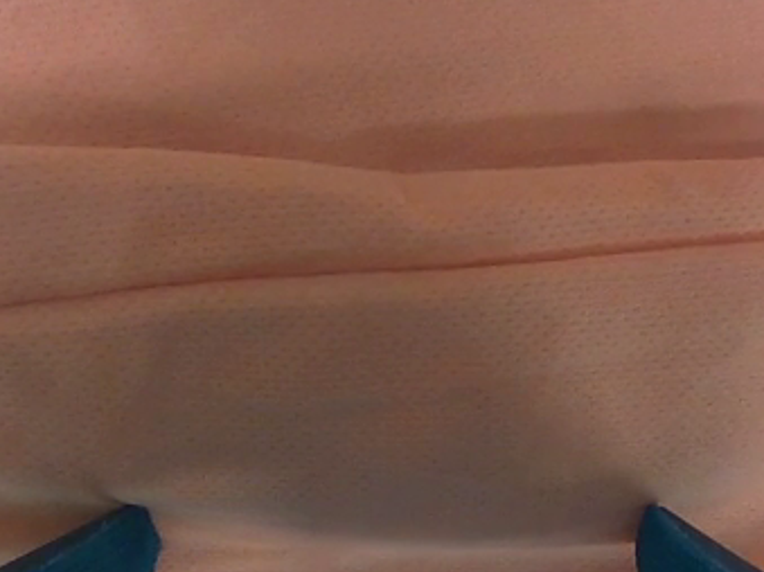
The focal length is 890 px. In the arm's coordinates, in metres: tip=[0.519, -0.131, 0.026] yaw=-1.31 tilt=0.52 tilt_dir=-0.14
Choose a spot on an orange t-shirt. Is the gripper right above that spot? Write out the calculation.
Orange t-shirt: at (424, 233)
Going straight down, the gripper lands at: (387, 519)
Error right in the image ≈ 0.005 m
Error up in the image ≈ 0.049 m
Image right, in the arm's axes = (cos(yaw), sin(yaw)) = (cos(-1.31), sin(-1.31)) = (0.258, -0.966)
Image up, in the arm's axes = (-sin(yaw), cos(yaw)) = (0.966, 0.258)
Move = error right * image right + error up * image up = 0.005 * (0.258, -0.966) + 0.049 * (0.966, 0.258) = (0.049, 0.008) m
Target = tip + move = (0.519, -0.131) + (0.049, 0.008) = (0.568, -0.123) m
Distance to move = sqrt(0.049^2 + 0.008^2) = 0.050 m
Lined up (within 0.02 m)? 0.050 >= 0.02, so no
